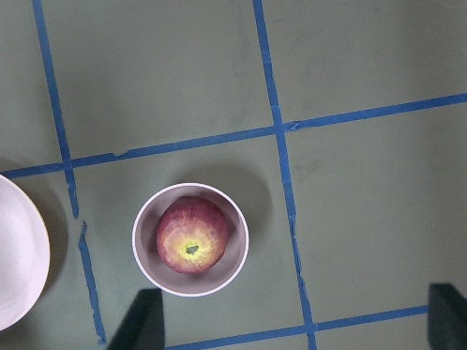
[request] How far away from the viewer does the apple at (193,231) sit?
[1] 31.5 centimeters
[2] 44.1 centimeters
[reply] [2] 44.1 centimeters
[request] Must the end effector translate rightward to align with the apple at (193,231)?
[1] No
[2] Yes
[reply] [1] No
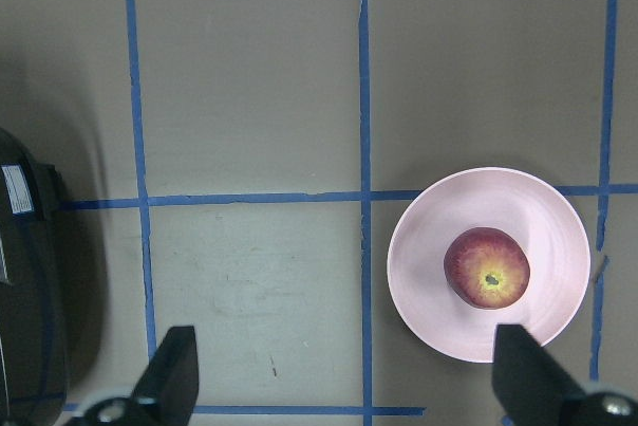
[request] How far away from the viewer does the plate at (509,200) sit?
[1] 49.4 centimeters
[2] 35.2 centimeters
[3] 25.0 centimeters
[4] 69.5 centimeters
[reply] [1] 49.4 centimeters
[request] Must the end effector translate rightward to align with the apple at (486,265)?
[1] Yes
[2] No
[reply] [1] Yes
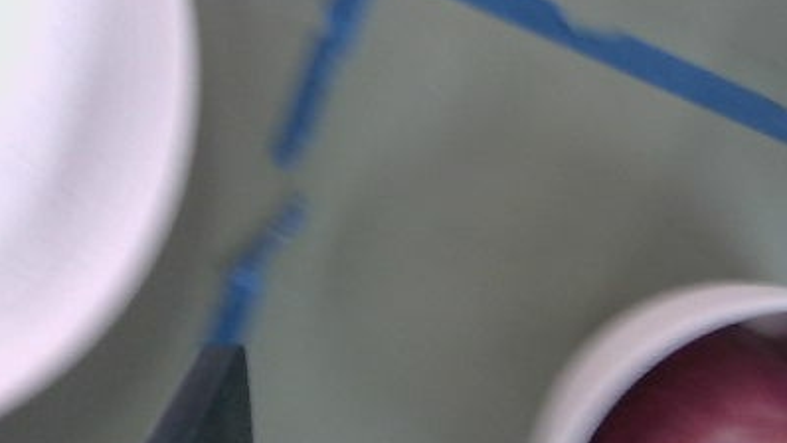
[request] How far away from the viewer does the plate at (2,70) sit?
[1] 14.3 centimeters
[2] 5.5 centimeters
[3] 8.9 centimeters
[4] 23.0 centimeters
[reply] [4] 23.0 centimeters
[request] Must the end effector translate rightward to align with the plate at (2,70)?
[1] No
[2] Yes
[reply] [1] No
